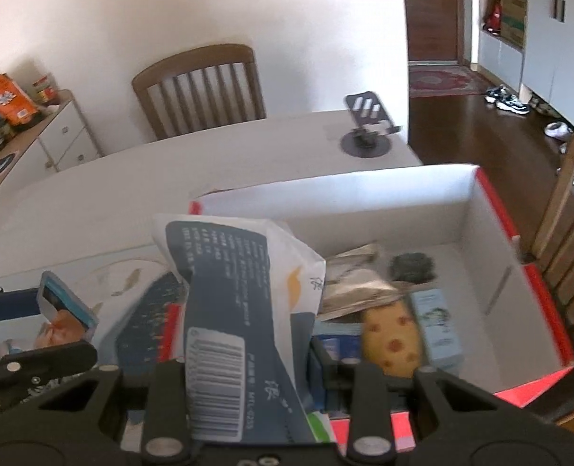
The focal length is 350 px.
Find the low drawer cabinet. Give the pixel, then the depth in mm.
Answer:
(41, 143), 958 mm

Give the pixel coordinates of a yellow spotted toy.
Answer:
(391, 341)

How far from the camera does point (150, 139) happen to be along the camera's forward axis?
1.367 meters

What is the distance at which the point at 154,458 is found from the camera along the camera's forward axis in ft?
0.156

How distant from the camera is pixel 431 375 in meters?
0.082

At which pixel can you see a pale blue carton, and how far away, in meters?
(438,325), 0.280 meters

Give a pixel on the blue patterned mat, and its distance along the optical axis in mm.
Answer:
(145, 319), 379 mm

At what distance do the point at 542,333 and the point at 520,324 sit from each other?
0.121 ft

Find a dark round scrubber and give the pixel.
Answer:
[412,267]

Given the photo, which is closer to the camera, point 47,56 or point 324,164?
point 324,164

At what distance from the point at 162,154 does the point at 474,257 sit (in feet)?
1.849

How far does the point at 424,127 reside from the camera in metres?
1.964

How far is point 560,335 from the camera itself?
0.589ft

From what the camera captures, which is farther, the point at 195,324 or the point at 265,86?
the point at 265,86

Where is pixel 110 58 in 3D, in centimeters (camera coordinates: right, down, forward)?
(-65.0, -67.6, 109.1)

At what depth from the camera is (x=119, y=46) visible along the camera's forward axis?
3.490ft

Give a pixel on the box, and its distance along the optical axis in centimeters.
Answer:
(502, 326), 27.0 centimeters

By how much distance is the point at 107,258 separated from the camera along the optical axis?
18.30 inches

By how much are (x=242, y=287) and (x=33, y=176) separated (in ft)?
3.819

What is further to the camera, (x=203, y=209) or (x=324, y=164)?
(x=324, y=164)

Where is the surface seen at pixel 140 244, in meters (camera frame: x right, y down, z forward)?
(-0.209, 0.013, 0.473)

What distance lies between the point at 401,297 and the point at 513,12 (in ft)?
8.608

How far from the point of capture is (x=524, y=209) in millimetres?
1401
